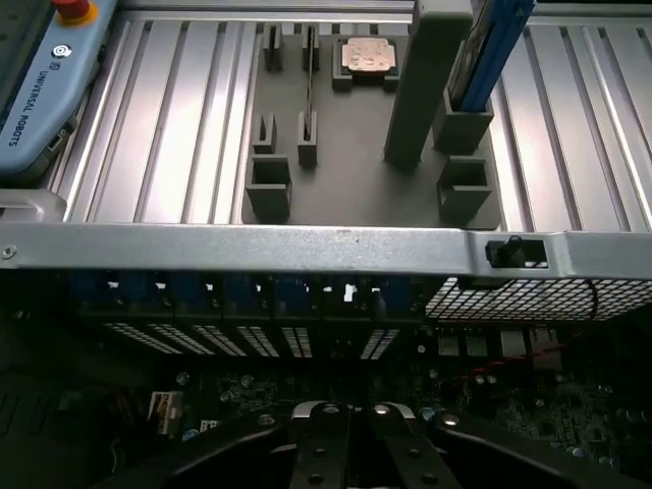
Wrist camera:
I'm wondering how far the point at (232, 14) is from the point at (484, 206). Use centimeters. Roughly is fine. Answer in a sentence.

The actual distance between the point at (484, 206) and the point at (232, 14) is close to 34cm.

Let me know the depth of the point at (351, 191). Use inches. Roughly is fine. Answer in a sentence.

The estimated depth of the point at (351, 191) from the camera is 13in.

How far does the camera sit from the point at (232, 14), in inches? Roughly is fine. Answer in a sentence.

The distance from the camera to the point at (232, 14) is 17in.

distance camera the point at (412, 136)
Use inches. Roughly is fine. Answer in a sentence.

Measured from the camera, the point at (412, 136) is 12in away.

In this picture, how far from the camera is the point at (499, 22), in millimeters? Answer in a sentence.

Seen from the camera, the point at (499, 22) lies at a depth of 249mm.

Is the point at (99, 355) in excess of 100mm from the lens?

Yes

